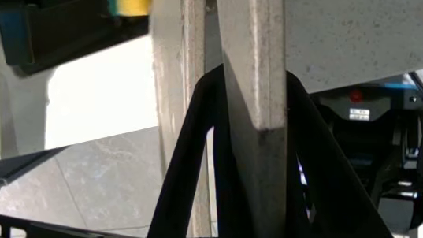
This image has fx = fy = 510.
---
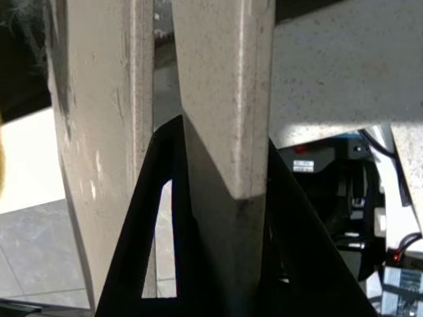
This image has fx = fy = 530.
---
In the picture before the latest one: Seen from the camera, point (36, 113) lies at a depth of 66 cm.
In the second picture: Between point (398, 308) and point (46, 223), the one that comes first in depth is point (398, 308).
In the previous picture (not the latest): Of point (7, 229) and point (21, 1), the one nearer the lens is point (21, 1).
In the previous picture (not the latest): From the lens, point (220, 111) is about 11 cm away.
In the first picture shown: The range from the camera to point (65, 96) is 62 cm.
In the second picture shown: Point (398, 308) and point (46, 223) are 131 cm apart.
